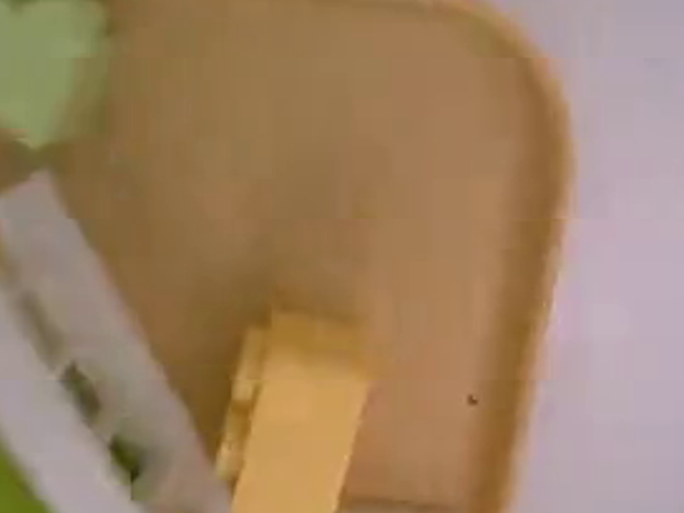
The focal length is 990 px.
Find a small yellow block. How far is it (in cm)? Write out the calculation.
Pixel: (305, 368)
Opposite edges: (225, 438), (346, 470)
Size in pixels = sqrt((346 - 225)^2 + (470 - 438)^2) = 125 px
Real size: about 2.4 cm
Distance = focal length * real size / size in pixels = 990 * 2.4 / 125 = 19.0 cm
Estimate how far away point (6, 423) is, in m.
0.170
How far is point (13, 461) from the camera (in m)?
0.186
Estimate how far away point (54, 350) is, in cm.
19.0
